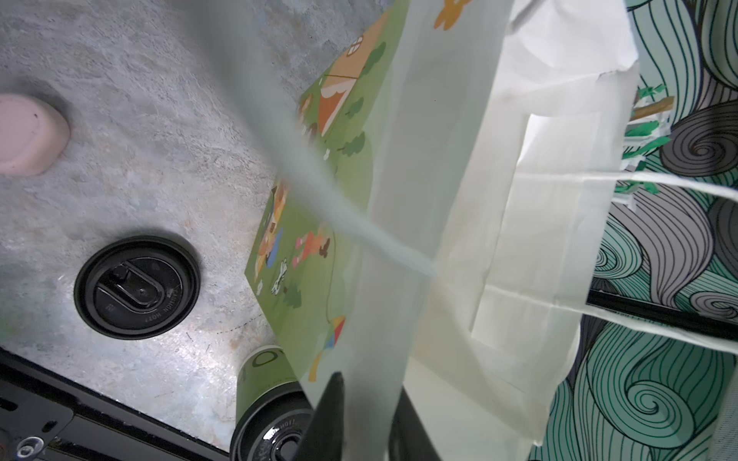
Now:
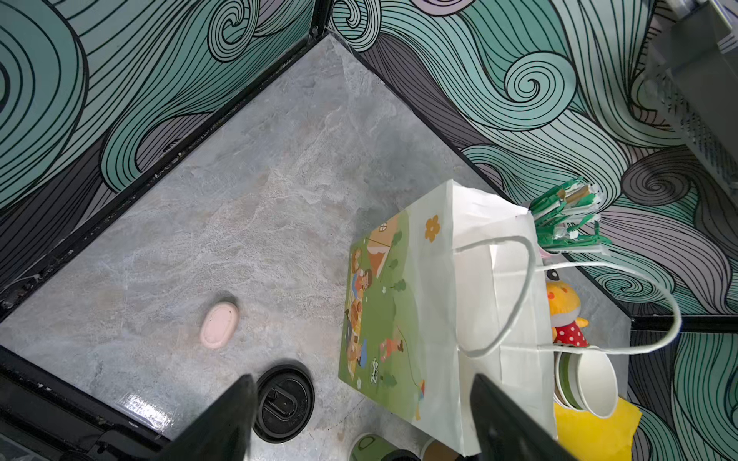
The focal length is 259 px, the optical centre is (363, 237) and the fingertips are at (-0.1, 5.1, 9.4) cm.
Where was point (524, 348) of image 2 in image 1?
[529, 297]
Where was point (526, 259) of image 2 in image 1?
[587, 156]
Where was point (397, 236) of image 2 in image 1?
[374, 56]
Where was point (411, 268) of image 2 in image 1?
[383, 107]
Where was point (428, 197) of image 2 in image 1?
out of view
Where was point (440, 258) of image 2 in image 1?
[453, 66]
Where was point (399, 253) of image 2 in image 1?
[369, 85]
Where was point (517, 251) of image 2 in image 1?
[577, 138]
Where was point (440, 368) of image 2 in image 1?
[376, 307]
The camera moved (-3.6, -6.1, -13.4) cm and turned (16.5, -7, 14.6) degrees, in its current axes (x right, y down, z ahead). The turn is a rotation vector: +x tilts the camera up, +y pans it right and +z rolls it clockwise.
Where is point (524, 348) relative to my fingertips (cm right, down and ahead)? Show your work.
Match in image 1: (529, 297)
Lens distortion: small
Corrected for the turn = (529, 297) rotated by (-16.5, 7, -14.6) degrees = (620, 334)
Parallax in x = 620 − 524 = 96 px
Pixels from centre = 620 − 363 = 257 px
Depth = (focal length × move right − pixels from centre × move ahead) ÷ parallax = (259 × (-3.6) − 257 × (-13.4)) ÷ 96 = (-932.4 − (-3443.8)) ÷ 96 = 2511.4 ÷ 96 = 26.2 cm
Right of the camera ≈ 16.4 cm
Down from the camera ≈ 10.5 cm
Offset = (right, down, depth) − fingertips = (16.4, 10.5, 26.2) − (-0.1, 5.1, 9.4) = (16.5, 5.4, 16.8) cm
Between the fingers? no
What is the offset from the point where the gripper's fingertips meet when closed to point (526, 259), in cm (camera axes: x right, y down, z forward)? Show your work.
Match in image 1: (587, 156)
Lens distortion: small
Corrected for the turn = (587, 156) rotated by (-16.5, 7, -14.6) degrees = (606, 169)
Parallax in y = 169 − 259 = -90 px
Pixels from centre = 169 − 237 = -68 px
Depth = (focal length × move down − pixels from centre × move ahead) ÷ parallax = (259 × (-6.1) − (-68) × (-13.4)) ÷ (-90) = (-1579.9 − 911.2) ÷ (-90) = -2491.1 ÷ (-90) = 27.7 cm
Right of the camera = (x − centre x) × depth ÷ focal length = (526 − 363) × 27.7 ÷ 259 = 17.4 cm
Down from the camera = (y − centre y) × depth ÷ focal length = (259 − 237) × 27.7 ÷ 259 = 2.4 cm
Offset = (right, down, depth) − fingertips = (17.4, 2.4, 27.7) − (-0.1, 5.1, 9.4) = (17.5, -2.7, 18.3) cm
Between the fingers? no
